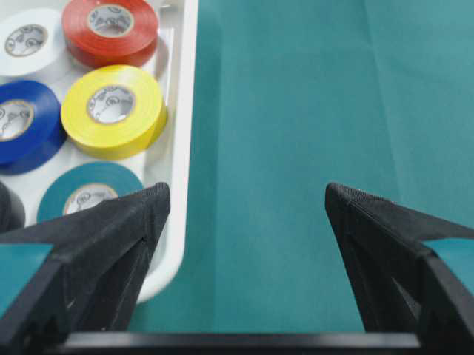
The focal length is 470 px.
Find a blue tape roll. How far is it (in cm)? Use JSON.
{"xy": [32, 132], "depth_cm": 33.7}
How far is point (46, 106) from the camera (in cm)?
34.7
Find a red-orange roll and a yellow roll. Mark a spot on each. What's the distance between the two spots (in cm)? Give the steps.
Red-orange roll: pixel (107, 32), depth ~ 37.4 cm
Yellow roll: pixel (114, 115), depth ~ 36.2 cm
Offset across the image ~ 6.8 cm
Depth offset = 37.4 - 36.2 = 1.2 cm
Total distance = sqrt(offset across the image**2 + depth offset**2) = sqrt(6.8**2 + 1.2**2) = 6.9 cm
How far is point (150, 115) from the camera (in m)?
0.337
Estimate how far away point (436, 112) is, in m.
0.339
